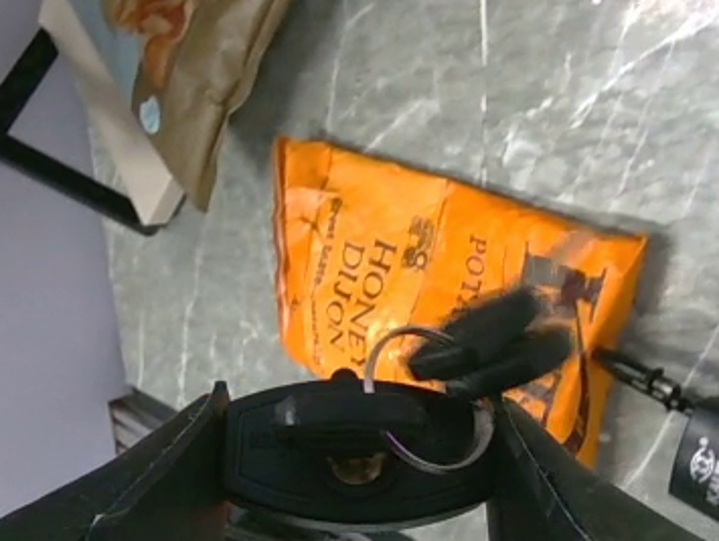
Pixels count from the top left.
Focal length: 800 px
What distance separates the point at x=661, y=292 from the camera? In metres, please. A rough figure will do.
0.39 m.
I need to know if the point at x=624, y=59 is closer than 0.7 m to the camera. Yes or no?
Yes.
